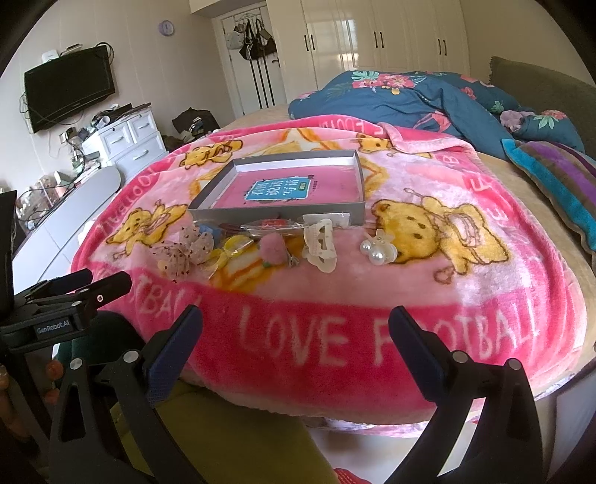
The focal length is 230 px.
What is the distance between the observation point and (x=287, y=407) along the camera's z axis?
19.7 centimetres

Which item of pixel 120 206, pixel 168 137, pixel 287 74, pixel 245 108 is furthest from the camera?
pixel 245 108

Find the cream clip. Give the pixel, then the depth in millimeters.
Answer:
[320, 245], 273 millimeters

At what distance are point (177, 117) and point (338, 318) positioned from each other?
2553mm

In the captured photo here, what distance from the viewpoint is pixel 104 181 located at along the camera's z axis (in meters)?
0.957

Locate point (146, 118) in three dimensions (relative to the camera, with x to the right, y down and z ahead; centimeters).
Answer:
(-111.4, -94.0, 124.1)

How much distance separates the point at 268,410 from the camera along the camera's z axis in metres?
0.209

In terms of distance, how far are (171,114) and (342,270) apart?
2507mm

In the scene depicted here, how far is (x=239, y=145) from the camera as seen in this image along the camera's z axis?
0.725 meters

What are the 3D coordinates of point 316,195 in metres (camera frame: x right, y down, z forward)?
(0.037, -0.090, 0.410)

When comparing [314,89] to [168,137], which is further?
[314,89]

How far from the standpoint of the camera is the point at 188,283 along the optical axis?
0.942ft

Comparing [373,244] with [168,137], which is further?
[168,137]

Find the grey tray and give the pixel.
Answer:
[276, 214]

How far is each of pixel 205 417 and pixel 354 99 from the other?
2.784 ft

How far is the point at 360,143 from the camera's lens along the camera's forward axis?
1.855ft

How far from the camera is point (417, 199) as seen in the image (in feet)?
1.167

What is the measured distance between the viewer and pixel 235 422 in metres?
0.208

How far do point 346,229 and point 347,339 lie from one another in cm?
16.9
